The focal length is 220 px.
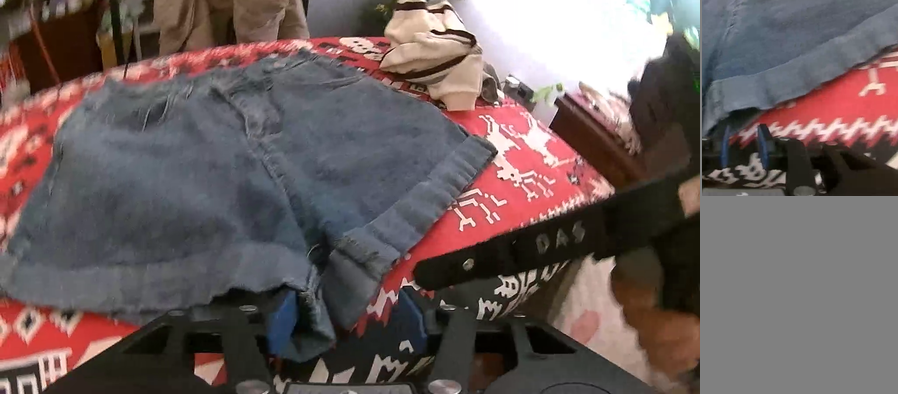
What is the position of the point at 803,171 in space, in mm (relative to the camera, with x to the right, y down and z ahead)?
(2, 26, 73)

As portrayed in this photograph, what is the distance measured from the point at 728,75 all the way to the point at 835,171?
0.567 feet

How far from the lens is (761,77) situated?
19.8 centimetres

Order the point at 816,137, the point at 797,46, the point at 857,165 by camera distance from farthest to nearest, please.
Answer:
the point at 797,46 → the point at 816,137 → the point at 857,165

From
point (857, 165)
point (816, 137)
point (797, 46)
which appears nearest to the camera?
point (857, 165)

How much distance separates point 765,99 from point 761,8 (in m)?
0.12

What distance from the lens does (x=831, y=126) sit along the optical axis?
177 millimetres

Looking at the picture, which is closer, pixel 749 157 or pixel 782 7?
pixel 749 157

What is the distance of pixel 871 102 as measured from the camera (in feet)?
0.57

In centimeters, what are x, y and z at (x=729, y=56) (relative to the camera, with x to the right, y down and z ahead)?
(-7.7, -4.6, 22.5)

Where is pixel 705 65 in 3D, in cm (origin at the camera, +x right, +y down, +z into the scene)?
(-11.0, -3.8, 23.3)

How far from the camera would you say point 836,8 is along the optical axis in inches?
8.11

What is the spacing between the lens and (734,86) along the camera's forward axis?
0.623ft

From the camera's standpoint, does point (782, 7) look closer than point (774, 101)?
No

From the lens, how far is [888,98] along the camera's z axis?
0.564 ft

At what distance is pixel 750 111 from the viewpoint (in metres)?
0.20

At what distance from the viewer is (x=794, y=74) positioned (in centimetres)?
19.4

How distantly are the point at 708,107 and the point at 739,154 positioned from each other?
5.3cm

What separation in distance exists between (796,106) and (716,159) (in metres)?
0.12

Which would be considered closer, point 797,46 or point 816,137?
point 816,137

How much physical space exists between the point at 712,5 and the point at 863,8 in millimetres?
209

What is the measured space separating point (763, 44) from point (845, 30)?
86 millimetres

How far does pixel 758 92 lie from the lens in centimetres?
19.1
